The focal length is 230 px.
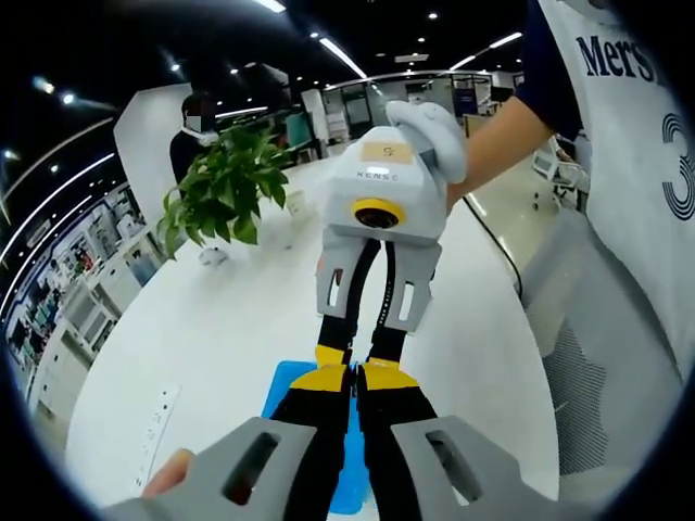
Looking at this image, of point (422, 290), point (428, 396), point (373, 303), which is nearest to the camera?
point (422, 290)

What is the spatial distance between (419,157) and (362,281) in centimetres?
9.7

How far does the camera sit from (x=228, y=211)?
474 millimetres

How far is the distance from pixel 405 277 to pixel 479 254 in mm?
335

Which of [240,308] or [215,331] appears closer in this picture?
[215,331]

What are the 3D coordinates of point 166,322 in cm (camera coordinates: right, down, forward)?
(-49.4, 16.1, 44.8)

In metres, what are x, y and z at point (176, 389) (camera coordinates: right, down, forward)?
(-0.328, 0.237, 0.284)

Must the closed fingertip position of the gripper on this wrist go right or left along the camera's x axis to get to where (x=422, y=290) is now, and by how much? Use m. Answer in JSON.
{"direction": "right", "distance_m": 0.045}

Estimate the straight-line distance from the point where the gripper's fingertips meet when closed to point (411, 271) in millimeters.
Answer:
75

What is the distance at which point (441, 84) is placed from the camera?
4.319 m

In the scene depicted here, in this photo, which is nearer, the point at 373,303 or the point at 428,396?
the point at 428,396

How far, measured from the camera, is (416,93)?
15.546ft

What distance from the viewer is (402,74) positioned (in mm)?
4472

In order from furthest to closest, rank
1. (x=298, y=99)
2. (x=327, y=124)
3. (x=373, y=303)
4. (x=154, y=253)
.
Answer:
(x=327, y=124)
(x=154, y=253)
(x=298, y=99)
(x=373, y=303)

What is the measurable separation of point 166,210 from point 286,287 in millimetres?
399

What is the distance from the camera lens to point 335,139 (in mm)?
5997

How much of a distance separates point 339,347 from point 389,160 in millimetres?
123

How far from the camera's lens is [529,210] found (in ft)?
6.305

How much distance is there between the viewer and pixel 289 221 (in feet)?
2.418

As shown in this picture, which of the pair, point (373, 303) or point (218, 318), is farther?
point (218, 318)

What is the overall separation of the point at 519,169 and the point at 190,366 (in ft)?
14.526

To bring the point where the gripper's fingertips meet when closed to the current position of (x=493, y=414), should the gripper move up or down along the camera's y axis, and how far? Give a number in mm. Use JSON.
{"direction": "down", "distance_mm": 117}

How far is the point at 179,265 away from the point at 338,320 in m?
0.867

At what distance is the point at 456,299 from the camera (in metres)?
0.341

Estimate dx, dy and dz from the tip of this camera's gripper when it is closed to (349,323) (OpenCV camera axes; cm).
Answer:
(-0.6, -1.5, 4.2)

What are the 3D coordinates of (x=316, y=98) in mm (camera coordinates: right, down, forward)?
(-1028, -4731, 5329)

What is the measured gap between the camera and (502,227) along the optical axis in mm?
1808
